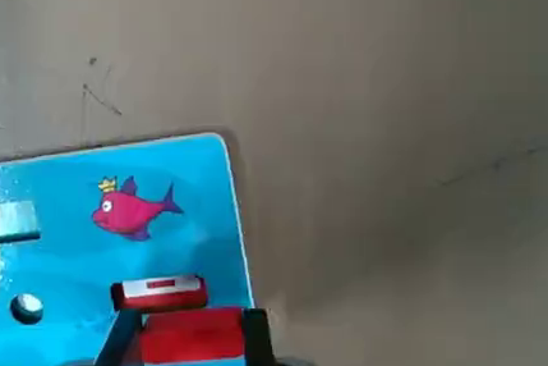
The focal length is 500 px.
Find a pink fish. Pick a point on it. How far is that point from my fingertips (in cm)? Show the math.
Where the fingertips would meet: pixel (195, 330), depth ≈ 15.6 cm
Pink fish: pixel (134, 207), depth ≈ 16.3 cm
Forward = object depth − fingertip depth = 16.3 − 15.6 = 0.7 cm
Right of the fingertips ≈ -2.0 cm
Down from the fingertips ≈ -3.8 cm
Straight-line distance = √(forward² + right² + down²) = √(0.7² + (-2.0)² + (-3.8)²) = 4.4 cm
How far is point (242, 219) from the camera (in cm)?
16.7
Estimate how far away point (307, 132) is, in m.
0.16
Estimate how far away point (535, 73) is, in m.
0.15
